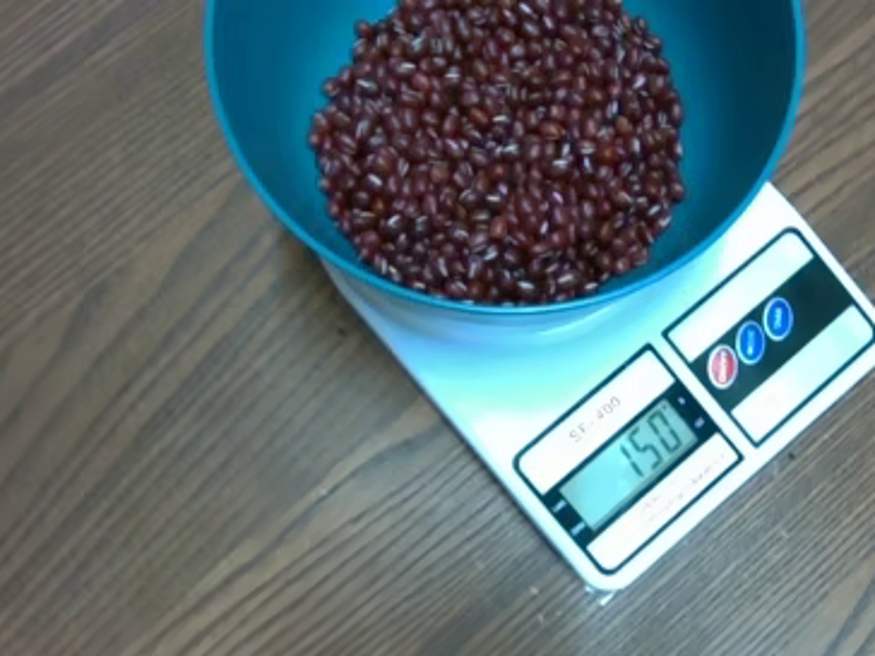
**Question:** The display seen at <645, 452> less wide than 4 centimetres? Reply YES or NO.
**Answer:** YES

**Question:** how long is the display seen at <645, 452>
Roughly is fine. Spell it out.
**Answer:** five centimetres

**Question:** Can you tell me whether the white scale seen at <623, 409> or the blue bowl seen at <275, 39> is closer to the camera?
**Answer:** the blue bowl

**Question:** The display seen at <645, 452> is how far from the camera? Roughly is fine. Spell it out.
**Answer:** twenty-nine centimetres

